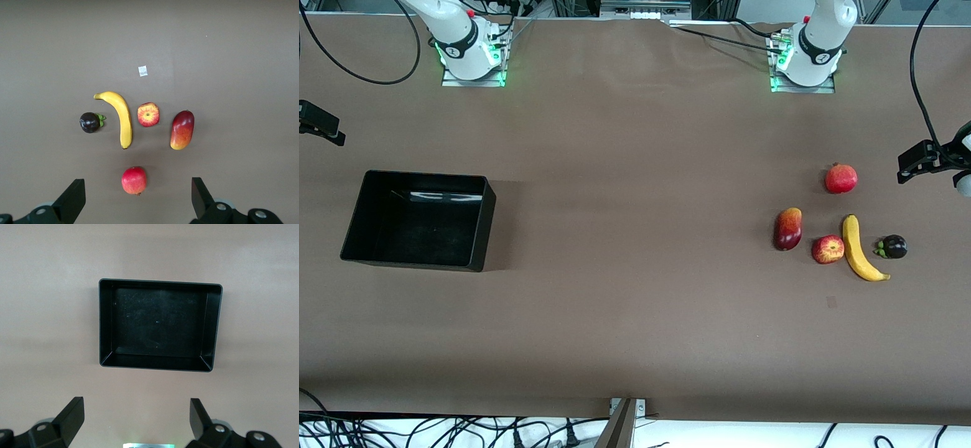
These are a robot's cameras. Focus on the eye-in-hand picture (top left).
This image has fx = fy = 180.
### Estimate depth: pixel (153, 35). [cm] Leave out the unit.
53.9

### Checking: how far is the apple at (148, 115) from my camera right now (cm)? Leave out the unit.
50.6

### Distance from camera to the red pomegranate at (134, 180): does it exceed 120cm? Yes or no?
No

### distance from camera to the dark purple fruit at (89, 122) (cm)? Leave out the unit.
52.0

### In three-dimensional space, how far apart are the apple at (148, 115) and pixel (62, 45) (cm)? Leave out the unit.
33.7

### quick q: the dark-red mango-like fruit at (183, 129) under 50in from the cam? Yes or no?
Yes

